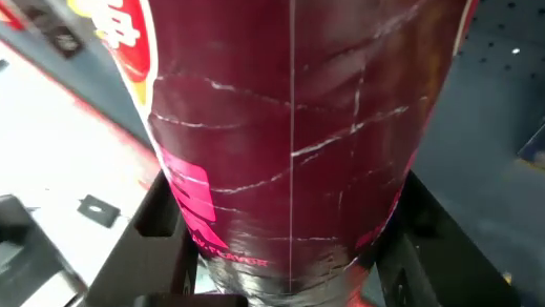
Q1. How far does the held can seen at (291, 111) lie from the point of view of this shot, in centimetres?
A1. 5.2

Q2. How far does the spot at pixel (255, 277) lie from the point of view of this shot, in centimetres?
A2. 8.7

Q3. How far does the spot at pixel (372, 177) lie from the point of view of this shot, in centimetres?
A3. 6.7

Q4. How far does the spot at pixel (432, 236) lie from the point of view of this shot, in centimetres?
A4. 8.6

